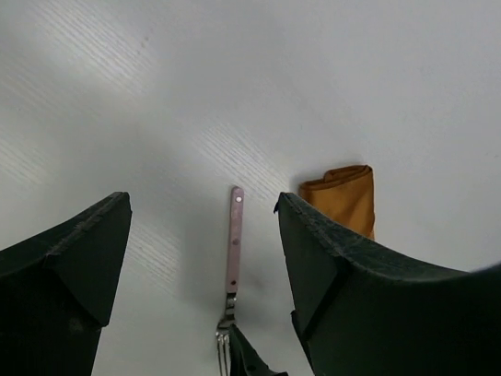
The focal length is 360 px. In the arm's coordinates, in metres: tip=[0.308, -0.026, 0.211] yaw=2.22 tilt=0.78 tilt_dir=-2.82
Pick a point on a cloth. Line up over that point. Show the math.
Cloth: at (341, 195)
Going straight down, the gripper lands at: (146, 145)
Gap right in the image ≈ 0.202 m
Gap up in the image ≈ -0.060 m
Image right, in the arm's axes = (cos(yaw), sin(yaw)) = (cos(2.22), sin(2.22)) = (-0.605, 0.797)
Image up, in the arm's axes = (-sin(yaw), cos(yaw)) = (-0.797, -0.605)
Move = gap right × image right + gap up × image up = 0.202 × (-0.605, 0.797) + (-0.060) × (-0.797, -0.605) = (-0.074, 0.197) m
New position = tip + move = (0.308, -0.026) + (-0.074, 0.197) = (0.234, 0.171) m
Distance to move = √((-0.074)² + 0.197²) = 0.210 m
Lined up before moving (within 0.02 m)? 0.210 ≥ 0.02, so no
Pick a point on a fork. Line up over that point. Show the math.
Fork: at (237, 201)
Going straight down, the gripper lands at: (146, 145)
Gap right in the image ≈ 0.091 m
Gap up in the image ≈ -0.063 m
Image right, in the arm's axes = (cos(yaw), sin(yaw)) = (cos(2.22), sin(2.22)) = (-0.605, 0.797)
Image up, in the arm's axes = (-sin(yaw), cos(yaw)) = (-0.797, -0.605)
Move = gap right × image right + gap up × image up = 0.091 × (-0.605, 0.797) + (-0.063) × (-0.797, -0.605) = (-0.005, 0.111) m
New position = tip + move = (0.308, -0.026) + (-0.005, 0.111) = (0.303, 0.085) m
Distance to move = √((-0.005)² + 0.111²) = 0.111 m
Lined up before moving (within 0.02 m)? 0.111 ≥ 0.02, so no
